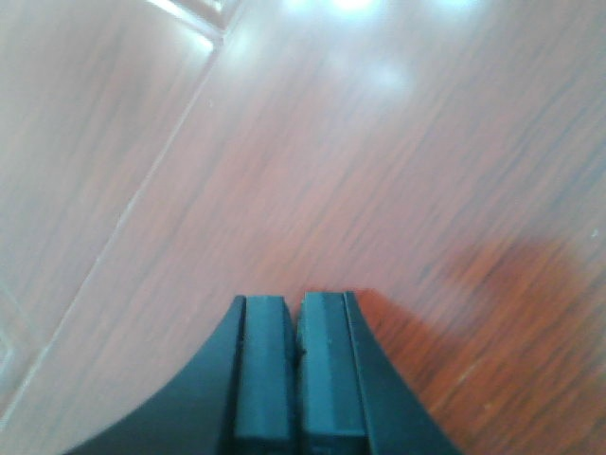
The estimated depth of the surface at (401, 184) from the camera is 0.122 m.
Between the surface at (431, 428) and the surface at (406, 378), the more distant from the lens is the surface at (406, 378).
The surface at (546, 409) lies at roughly 0.106 m from the camera.
